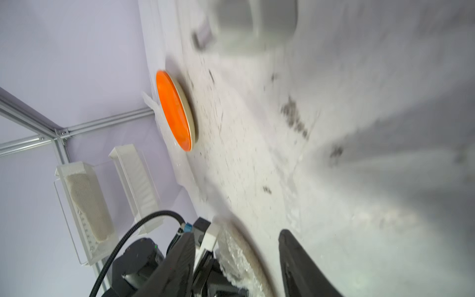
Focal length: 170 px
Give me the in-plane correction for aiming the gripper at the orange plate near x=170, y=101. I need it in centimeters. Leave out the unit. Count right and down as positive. (-13.8, -1.1)
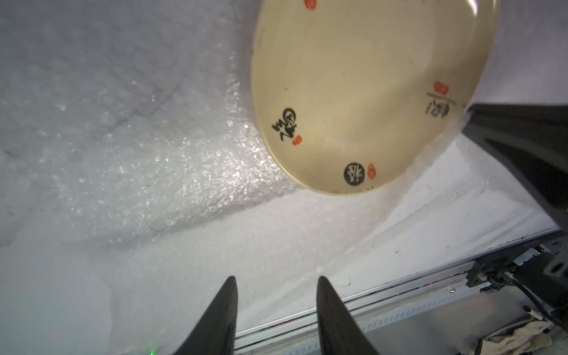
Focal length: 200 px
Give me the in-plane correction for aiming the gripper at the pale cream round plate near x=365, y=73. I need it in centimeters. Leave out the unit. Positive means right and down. (+5.4, -8.5)
